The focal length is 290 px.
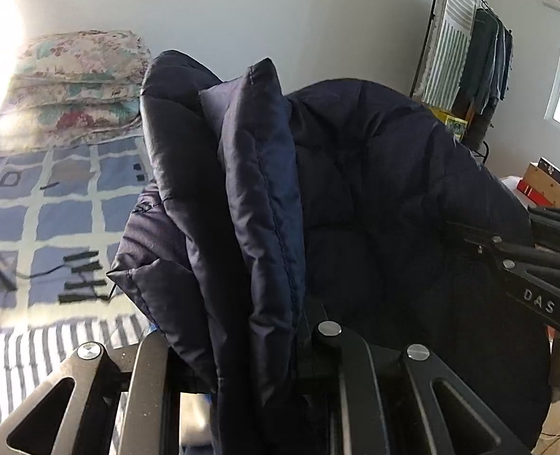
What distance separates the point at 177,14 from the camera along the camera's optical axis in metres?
0.958

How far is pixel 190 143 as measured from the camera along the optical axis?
0.318ft

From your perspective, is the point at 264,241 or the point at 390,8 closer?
the point at 264,241

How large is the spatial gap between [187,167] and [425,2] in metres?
2.221

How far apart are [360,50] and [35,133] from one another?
1.666m

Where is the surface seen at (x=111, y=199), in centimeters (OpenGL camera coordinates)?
(-34.7, 5.3, -53.1)

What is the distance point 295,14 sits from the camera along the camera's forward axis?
1173 millimetres

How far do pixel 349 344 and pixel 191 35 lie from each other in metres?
1.380

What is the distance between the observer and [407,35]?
4.894 feet

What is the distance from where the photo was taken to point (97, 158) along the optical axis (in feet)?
2.097

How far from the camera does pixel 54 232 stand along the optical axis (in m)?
0.414

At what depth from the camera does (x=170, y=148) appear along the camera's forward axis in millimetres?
90

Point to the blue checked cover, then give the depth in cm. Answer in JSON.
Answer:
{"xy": [61, 203], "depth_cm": 47.4}

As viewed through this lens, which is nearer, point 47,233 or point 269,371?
point 269,371

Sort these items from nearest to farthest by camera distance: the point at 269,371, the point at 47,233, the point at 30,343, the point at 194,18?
the point at 269,371 → the point at 30,343 → the point at 47,233 → the point at 194,18

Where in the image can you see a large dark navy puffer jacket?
[369,203]

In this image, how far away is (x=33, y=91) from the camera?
1.762 feet

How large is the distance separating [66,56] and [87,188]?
431 mm

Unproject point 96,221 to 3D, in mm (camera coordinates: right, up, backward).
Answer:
(-342, 5, -470)
